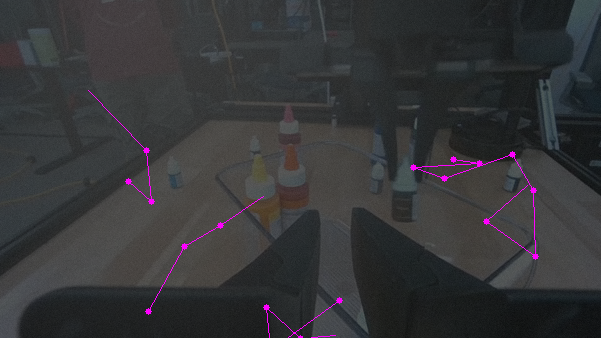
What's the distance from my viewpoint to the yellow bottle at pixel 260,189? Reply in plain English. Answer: Along the camera's viewing axis, the yellow bottle at pixel 260,189 is 30.0 centimeters out.
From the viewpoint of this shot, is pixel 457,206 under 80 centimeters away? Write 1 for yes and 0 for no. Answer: 1
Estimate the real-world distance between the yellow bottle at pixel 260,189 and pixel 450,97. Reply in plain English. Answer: The segment joining the yellow bottle at pixel 260,189 and pixel 450,97 has a length of 17.6 centimeters.
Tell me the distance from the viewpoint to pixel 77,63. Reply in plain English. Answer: From the lens, pixel 77,63 is about 194.4 centimeters away.
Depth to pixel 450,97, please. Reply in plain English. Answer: The camera is separated from pixel 450,97 by 20.9 centimeters.
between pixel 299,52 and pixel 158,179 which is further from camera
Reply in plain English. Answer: Measured from the camera, the farther of pixel 299,52 and pixel 158,179 is pixel 158,179.
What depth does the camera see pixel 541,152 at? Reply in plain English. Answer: The distance from the camera to pixel 541,152 is 57.8 centimeters.
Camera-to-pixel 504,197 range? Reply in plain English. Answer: The z-distance from the camera to pixel 504,197 is 44.8 centimeters.
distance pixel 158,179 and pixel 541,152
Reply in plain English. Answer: The estimated distance from pixel 541,152 to pixel 158,179 is 67.6 centimeters.
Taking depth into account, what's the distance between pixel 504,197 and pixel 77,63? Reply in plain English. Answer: Measured in 3D, the distance from pixel 504,197 to pixel 77,63 is 231.4 centimeters.
